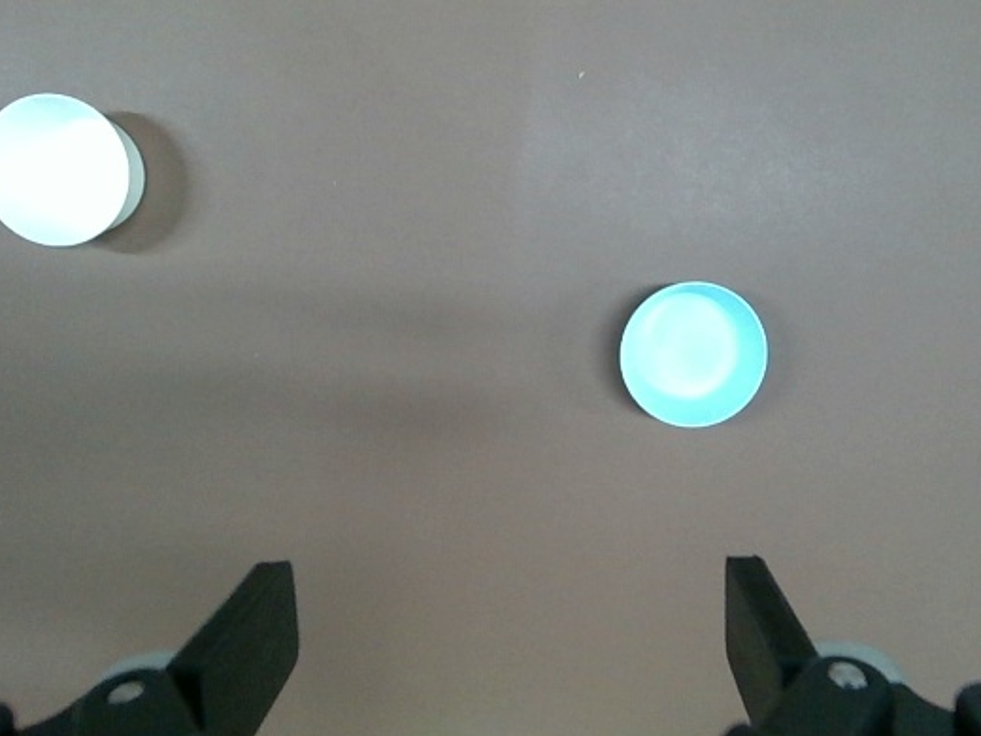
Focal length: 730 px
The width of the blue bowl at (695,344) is 12.0 cm.
